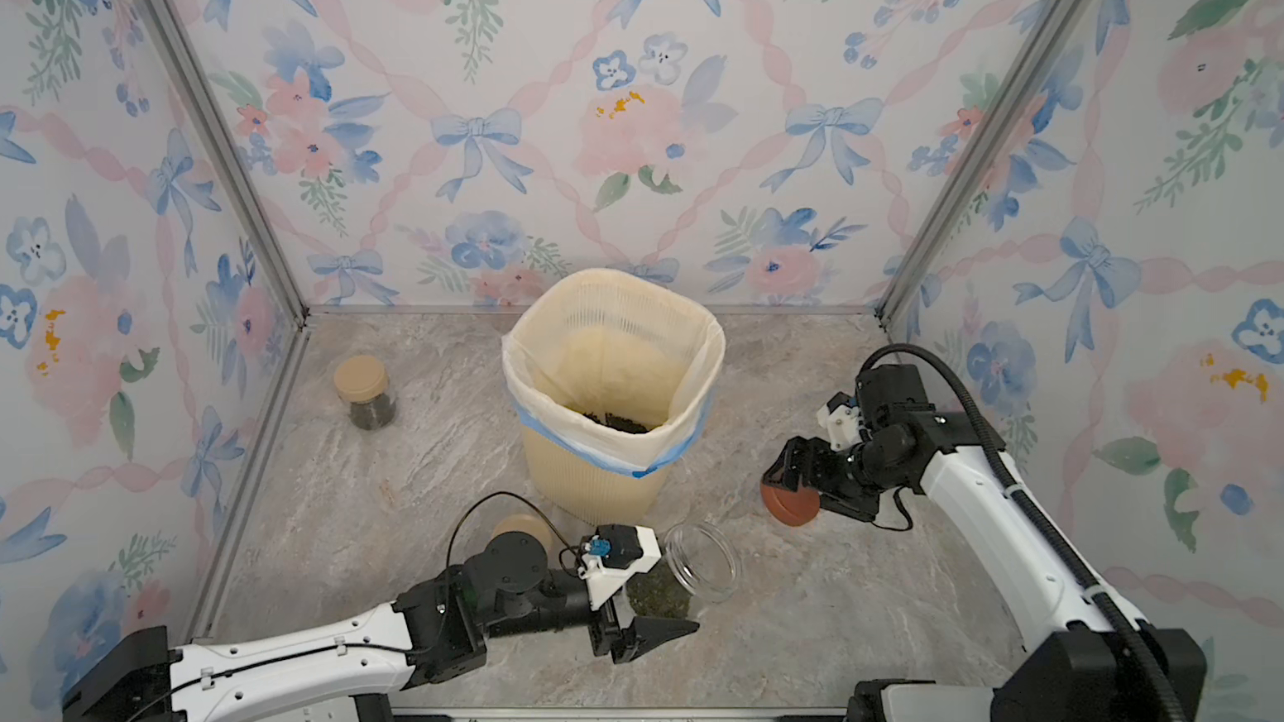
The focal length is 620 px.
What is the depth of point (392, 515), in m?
0.96
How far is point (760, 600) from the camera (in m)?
0.88
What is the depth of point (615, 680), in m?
0.81
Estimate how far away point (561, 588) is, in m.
0.59
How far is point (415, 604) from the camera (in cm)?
56.5
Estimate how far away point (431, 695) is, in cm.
79.9
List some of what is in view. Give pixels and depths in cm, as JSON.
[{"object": "translucent bin liner blue band", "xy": [615, 378], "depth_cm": 99.7}]
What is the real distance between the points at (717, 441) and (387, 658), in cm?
68.1
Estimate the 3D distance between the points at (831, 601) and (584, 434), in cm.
46.4
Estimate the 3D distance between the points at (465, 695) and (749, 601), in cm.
41.0
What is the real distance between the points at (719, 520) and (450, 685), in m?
0.46
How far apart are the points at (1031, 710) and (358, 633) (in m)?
0.51
